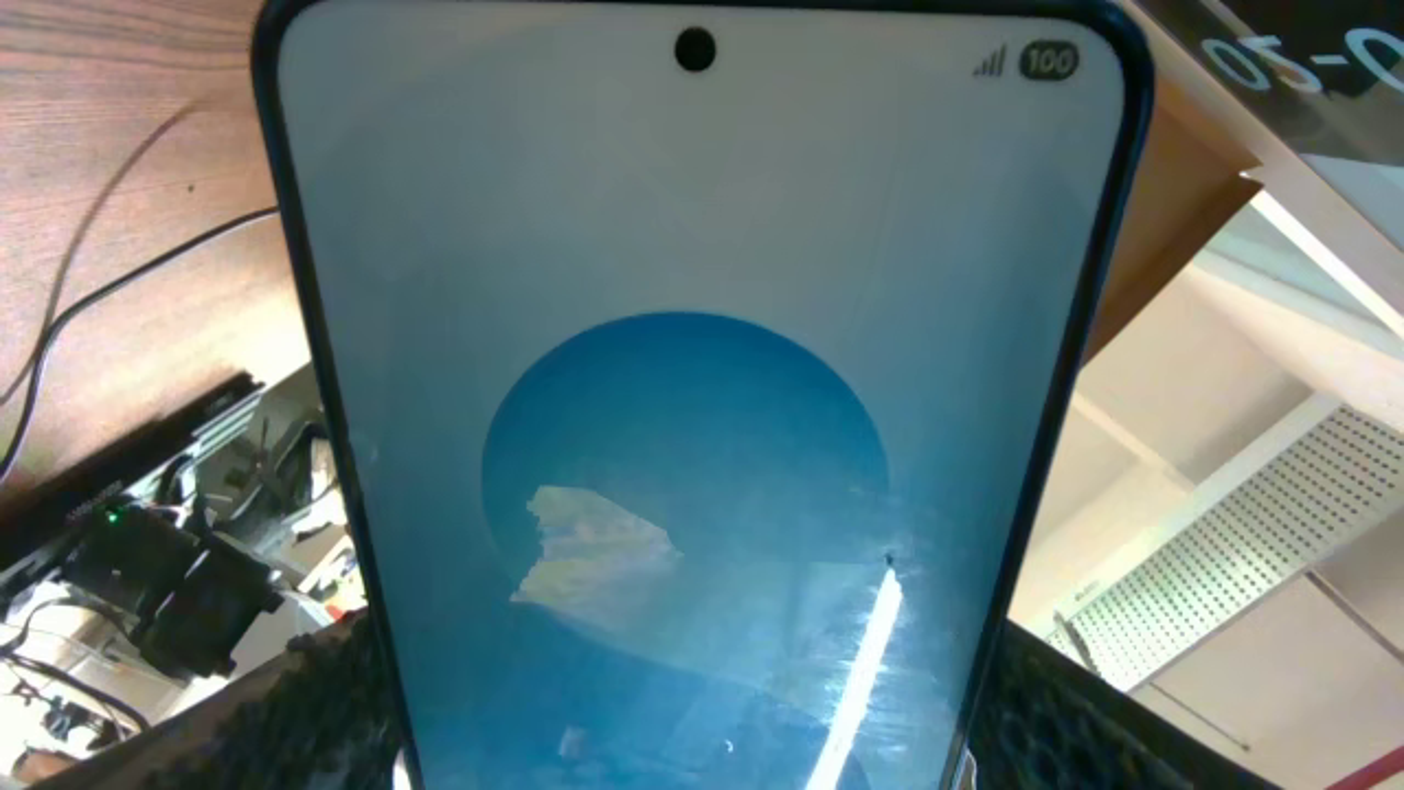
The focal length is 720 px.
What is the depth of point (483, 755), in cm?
9.2
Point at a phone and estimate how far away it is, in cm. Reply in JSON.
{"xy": [698, 238], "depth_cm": 6.7}
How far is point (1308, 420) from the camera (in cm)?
185.6
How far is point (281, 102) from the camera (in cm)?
6.1
